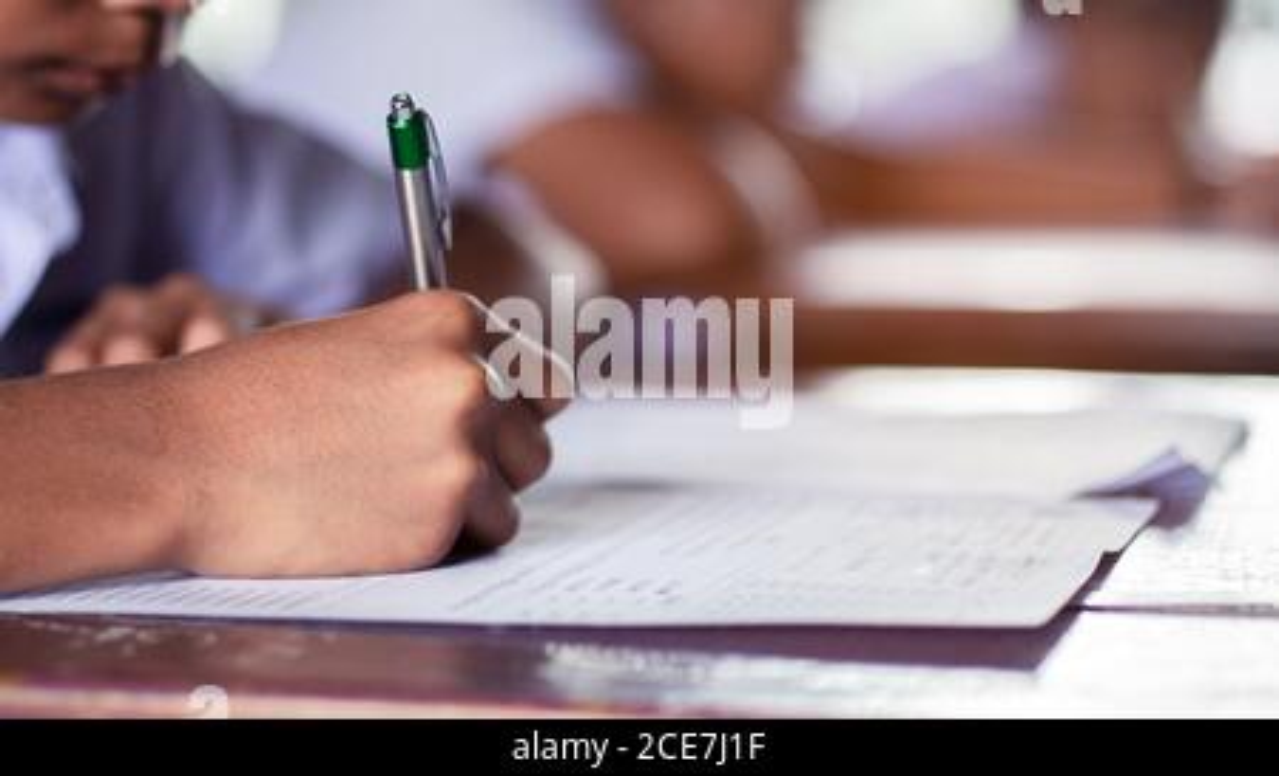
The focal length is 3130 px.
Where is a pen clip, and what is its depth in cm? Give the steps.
Position in the image: (439, 186)
Edge pixels: (424, 112), (447, 248)
Size in the image = sqrt((447 - 424)^2 + (248 - 112)^2) = 138 px
True size ≈ 3.8 cm
Depth = focal length * true size / size in the image = 3130 * 3.8 / 138 = 86.2 cm
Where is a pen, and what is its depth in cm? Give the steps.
Position in the image: (422, 191)
Edge pixels: (405, 95), (436, 288)
Size in the image = sqrt((436 - 405)^2 + (288 - 95)^2) = 195 px
True size ≈ 5.3 cm
Depth = focal length * true size / size in the image = 3130 * 5.3 / 195 = 85.1 cm
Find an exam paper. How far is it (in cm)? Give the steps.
Position in the image: (899, 450)
Edge pixels: (558, 444), (1234, 450)
Size in the image = sqrt((1234 - 558)^2 + (450 - 444)^2) = 676 px
True size ≈ 21.5 cm
Depth = focal length * true size / size in the image = 3130 * 21.5 / 676 = 99.5 cm
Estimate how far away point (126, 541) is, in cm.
76.4
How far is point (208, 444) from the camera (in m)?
0.78
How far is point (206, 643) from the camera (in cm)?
71.4
